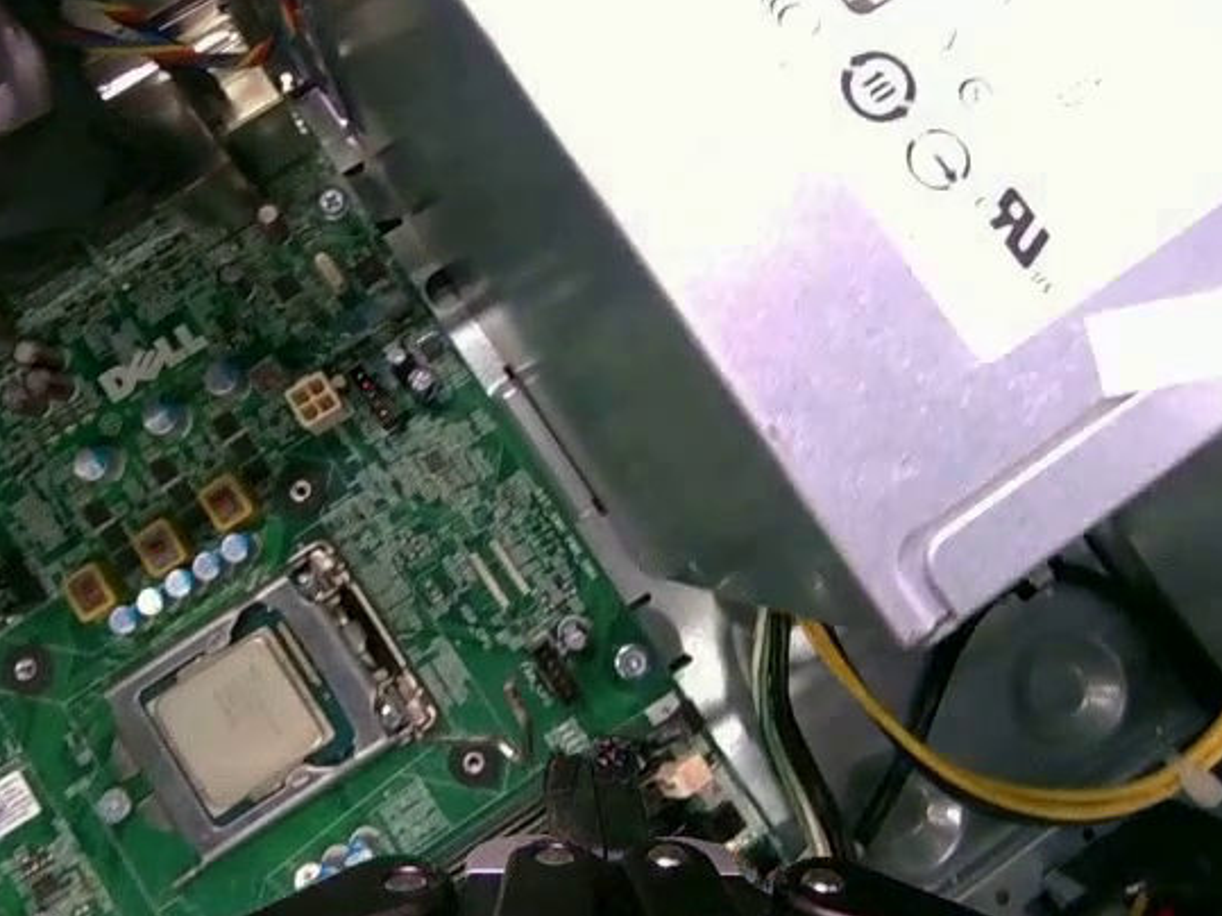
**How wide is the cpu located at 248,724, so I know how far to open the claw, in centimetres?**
3.3 cm

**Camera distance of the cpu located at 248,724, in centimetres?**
20.2 cm

